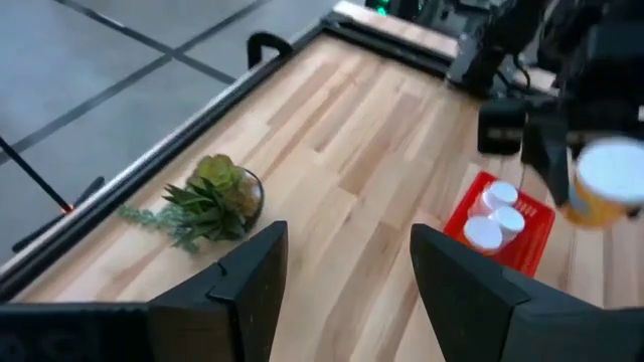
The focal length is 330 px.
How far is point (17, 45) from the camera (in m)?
2.012
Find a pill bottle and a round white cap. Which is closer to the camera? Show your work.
Pill bottle: pixel (499, 195), depth ~ 43.2 cm
Round white cap: pixel (611, 157), depth ~ 21.4 cm
Compare the depths: 21.4 < 43.2
Closer to the camera: round white cap
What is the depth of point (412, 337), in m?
0.382
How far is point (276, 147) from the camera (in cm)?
54.1
